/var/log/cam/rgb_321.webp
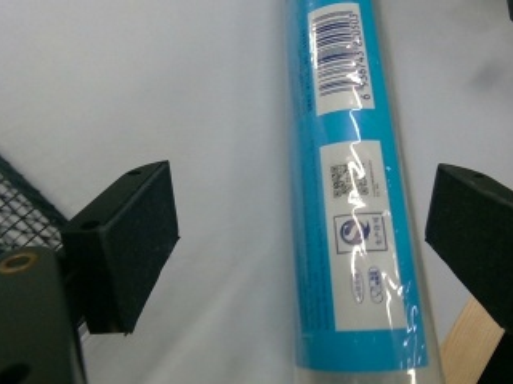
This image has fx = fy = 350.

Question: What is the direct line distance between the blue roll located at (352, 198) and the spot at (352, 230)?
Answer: 13 millimetres

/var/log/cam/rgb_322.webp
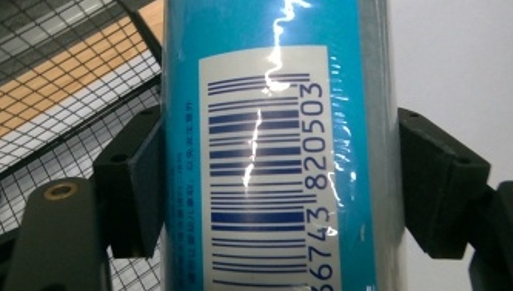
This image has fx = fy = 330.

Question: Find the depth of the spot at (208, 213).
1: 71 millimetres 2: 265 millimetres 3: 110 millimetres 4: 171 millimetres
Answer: 1

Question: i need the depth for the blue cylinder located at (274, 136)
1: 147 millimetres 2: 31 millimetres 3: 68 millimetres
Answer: 3

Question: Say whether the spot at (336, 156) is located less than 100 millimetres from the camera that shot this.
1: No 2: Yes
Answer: 2

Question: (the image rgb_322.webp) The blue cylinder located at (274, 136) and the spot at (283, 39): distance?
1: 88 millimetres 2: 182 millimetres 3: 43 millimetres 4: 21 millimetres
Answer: 4

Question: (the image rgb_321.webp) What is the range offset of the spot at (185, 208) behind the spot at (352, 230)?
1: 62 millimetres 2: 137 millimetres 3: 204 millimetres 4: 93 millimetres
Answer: 1

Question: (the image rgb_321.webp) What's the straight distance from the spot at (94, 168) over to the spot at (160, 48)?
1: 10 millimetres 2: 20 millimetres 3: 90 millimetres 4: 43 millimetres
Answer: 3

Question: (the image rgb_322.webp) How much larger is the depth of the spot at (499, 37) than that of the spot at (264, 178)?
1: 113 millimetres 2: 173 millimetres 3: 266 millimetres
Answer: 3

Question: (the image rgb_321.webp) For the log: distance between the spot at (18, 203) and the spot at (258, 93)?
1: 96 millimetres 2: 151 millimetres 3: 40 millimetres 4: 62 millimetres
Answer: 2

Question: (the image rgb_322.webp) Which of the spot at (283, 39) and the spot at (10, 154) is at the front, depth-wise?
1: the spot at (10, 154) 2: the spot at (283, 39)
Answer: 2

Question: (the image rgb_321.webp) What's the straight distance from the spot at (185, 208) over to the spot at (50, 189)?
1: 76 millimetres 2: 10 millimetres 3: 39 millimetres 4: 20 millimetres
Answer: 1

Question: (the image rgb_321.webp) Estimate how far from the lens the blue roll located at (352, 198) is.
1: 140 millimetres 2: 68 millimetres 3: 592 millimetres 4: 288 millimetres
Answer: 1

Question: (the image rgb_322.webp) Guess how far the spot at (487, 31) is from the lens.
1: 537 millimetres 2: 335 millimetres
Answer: 2

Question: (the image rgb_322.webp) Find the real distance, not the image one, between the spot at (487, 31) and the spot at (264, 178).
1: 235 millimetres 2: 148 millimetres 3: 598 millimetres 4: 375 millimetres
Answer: 4

